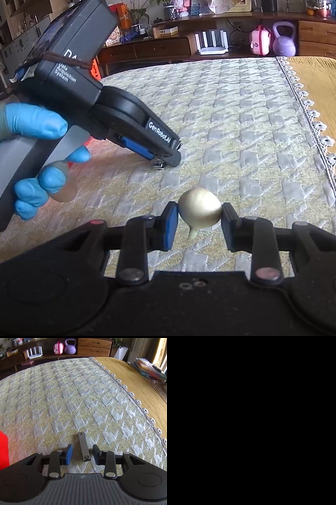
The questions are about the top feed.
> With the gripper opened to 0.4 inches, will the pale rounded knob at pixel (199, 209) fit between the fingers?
no
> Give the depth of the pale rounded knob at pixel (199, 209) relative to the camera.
roughly 5.2 inches
